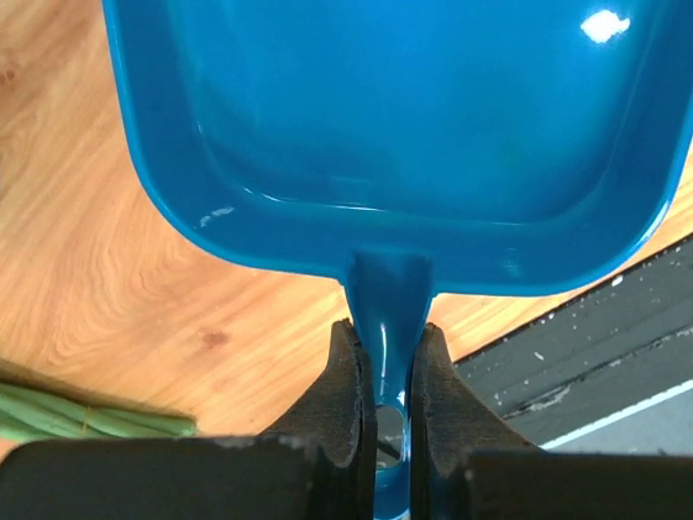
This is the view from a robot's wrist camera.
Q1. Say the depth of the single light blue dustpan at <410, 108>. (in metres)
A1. 0.121 metres.

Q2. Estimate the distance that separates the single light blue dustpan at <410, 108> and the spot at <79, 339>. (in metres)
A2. 0.286 metres.

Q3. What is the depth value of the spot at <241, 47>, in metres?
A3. 0.122 metres.

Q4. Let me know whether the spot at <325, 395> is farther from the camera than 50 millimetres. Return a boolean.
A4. True

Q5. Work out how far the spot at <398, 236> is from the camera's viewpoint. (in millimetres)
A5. 131 millimetres.

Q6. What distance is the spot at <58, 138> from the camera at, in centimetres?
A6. 24.8 centimetres.

